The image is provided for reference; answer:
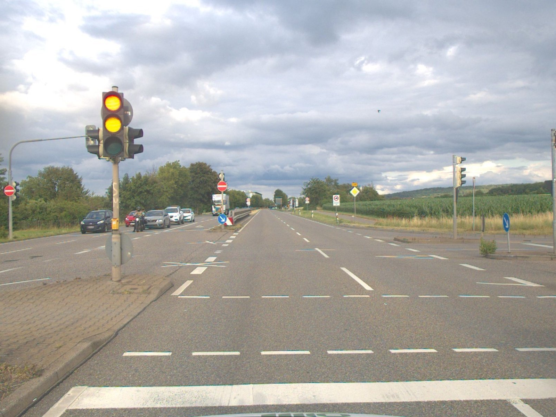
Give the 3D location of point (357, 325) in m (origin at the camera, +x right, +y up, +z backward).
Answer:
(1.04, -1.46, -7.40)

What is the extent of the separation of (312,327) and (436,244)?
726 inches

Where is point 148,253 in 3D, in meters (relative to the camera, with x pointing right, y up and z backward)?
(-4.46, -1.48, -19.29)

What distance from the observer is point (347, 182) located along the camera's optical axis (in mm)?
45843

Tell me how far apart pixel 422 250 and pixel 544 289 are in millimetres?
9663

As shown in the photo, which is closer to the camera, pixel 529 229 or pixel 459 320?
pixel 459 320

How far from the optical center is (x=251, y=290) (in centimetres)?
1041

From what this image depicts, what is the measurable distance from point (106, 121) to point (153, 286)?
2924 mm

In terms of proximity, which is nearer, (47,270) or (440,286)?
(440,286)

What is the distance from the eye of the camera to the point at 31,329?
22.7 feet

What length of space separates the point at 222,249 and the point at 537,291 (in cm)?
1212

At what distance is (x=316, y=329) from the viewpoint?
708 cm

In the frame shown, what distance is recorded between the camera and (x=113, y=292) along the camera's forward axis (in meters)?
9.42

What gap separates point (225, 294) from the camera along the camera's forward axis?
982 cm

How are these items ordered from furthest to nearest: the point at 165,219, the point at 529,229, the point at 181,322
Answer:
the point at 165,219 → the point at 529,229 → the point at 181,322

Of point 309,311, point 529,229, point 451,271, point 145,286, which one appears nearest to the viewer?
point 309,311

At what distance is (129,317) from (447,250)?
1515 centimetres

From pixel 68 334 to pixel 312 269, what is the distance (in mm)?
8128

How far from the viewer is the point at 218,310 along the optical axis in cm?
840

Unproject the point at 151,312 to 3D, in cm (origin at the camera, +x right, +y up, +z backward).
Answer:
(-182, -143, -807)

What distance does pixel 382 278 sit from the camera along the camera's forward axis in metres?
12.3

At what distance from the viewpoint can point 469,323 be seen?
754cm

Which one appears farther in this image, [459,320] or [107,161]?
[107,161]
